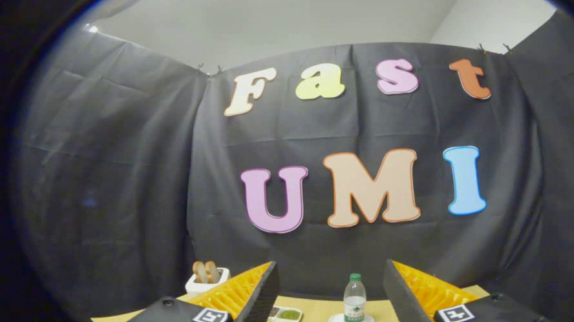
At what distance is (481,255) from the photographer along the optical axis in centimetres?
45.6

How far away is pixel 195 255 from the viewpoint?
0.95 metres

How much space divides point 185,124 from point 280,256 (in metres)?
0.96

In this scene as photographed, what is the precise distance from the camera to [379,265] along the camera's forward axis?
0.62 meters

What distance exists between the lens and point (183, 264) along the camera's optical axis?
90.6 centimetres

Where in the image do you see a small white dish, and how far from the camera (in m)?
(283, 319), 0.481 m

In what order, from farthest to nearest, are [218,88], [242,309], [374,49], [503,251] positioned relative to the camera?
[218,88], [374,49], [503,251], [242,309]

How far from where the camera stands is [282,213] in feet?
2.70

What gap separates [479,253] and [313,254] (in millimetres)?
663

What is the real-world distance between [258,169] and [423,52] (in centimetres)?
104.9

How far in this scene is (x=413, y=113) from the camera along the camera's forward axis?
72.7cm

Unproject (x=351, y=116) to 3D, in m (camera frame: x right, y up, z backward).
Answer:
(0.257, 0.215, -0.823)

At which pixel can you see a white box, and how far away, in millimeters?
[206,282], 537 millimeters

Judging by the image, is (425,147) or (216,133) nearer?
(425,147)

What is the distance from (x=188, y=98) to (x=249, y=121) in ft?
1.75

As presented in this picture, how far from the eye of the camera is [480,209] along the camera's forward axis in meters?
0.51

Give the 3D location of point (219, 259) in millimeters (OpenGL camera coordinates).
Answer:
(-356, -527, -891)

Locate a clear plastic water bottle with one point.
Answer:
(355, 301)

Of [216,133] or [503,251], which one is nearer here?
[503,251]

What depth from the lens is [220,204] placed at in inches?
37.40
